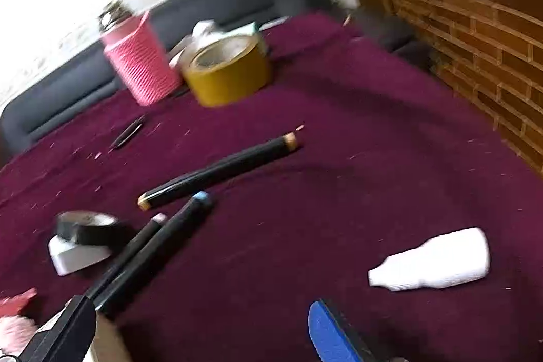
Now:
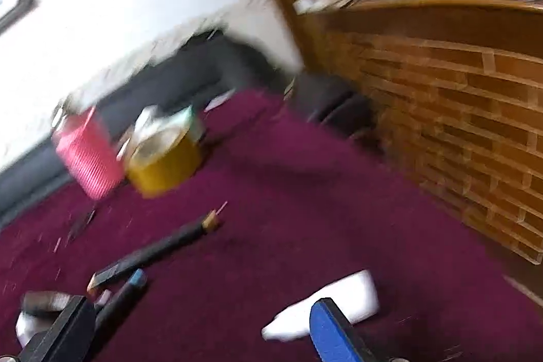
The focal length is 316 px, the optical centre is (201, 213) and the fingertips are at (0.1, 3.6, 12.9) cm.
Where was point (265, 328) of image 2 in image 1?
[371, 272]
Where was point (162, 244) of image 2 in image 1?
[228, 163]
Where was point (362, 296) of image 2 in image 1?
[480, 254]
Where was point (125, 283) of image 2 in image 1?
[184, 205]
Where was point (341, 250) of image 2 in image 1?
[447, 198]
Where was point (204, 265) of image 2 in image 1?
[283, 189]
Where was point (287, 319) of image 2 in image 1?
[398, 266]
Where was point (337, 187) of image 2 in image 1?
[433, 125]
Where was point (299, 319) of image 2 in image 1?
[411, 269]
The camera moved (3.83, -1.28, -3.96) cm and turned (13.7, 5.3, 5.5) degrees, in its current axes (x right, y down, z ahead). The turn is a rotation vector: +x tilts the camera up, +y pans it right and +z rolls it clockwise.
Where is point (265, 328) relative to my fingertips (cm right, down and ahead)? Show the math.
Match in image 1: (371, 272)
Lens distortion: too large to triangulate
Depth by eye ~ 19.2 cm
Right of the camera ~ 4.1 cm
Down from the camera ~ 7.4 cm
Offset = (right, down, depth) - fingertips = (4.1, 7.4, 19.2) - (0.1, 3.6, 12.9) = (4.0, 3.8, 6.3) cm
Would closing now pinch that exact spot? no
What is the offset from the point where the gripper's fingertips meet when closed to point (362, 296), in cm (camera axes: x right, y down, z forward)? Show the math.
Match in image 1: (480, 254)
Lens distortion: too large to triangulate
Depth by eye ~ 15.4 cm
Right of the camera ~ 8.9 cm
Down from the camera ~ 4.5 cm
Offset = (right, down, depth) - fingertips = (8.9, 4.5, 15.4) - (0.1, 3.6, 12.9) = (8.8, 0.9, 2.5) cm
Would closing now pinch that exact spot? no
